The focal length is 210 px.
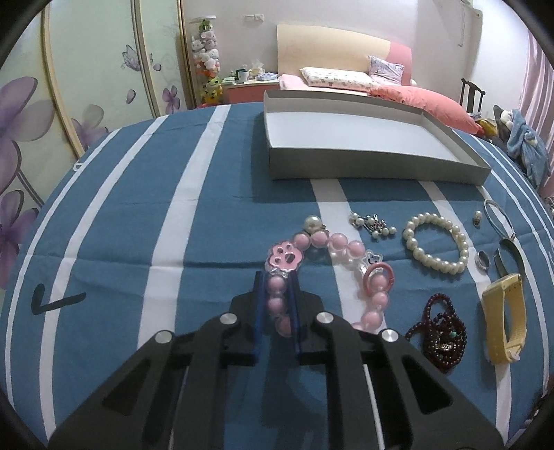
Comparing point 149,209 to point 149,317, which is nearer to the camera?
point 149,317

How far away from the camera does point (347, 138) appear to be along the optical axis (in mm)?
253

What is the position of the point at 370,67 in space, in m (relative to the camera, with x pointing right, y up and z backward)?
(0.935, 1.579, -1.530)

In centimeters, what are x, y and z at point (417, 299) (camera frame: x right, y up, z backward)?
(9.7, -5.1, -11.7)

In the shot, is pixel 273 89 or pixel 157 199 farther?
pixel 273 89

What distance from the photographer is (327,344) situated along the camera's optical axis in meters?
0.064

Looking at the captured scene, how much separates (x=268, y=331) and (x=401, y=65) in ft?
8.424

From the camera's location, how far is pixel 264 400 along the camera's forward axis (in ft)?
0.277

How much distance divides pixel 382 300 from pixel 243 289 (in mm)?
87

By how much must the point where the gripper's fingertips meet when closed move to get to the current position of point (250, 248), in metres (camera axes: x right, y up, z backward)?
(-0.018, 0.019, -0.017)

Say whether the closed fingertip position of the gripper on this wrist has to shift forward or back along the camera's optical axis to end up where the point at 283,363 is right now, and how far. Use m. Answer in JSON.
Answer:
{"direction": "back", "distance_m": 0.032}

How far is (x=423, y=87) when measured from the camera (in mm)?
1690

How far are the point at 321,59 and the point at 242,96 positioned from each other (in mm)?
858

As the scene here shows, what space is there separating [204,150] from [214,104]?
72.47 inches

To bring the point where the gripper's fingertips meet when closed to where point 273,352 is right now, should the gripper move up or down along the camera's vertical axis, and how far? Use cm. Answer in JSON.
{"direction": "down", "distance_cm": 3.5}

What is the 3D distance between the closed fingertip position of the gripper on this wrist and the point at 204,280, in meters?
0.047

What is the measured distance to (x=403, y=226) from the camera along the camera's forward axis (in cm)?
15.8

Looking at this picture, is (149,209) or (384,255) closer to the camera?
(384,255)

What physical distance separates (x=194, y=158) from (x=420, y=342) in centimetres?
27.5

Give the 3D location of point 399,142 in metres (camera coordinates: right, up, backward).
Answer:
(0.181, 0.122, -0.257)

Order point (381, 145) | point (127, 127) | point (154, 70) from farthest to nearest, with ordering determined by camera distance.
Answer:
1. point (154, 70)
2. point (127, 127)
3. point (381, 145)

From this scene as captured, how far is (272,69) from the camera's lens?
1.666 metres

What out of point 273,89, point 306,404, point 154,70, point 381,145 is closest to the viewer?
point 306,404

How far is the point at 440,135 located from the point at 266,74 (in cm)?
181.9

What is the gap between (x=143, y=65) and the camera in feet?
2.784

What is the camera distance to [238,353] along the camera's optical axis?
60 millimetres

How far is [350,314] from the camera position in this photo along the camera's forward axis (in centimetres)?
11.6
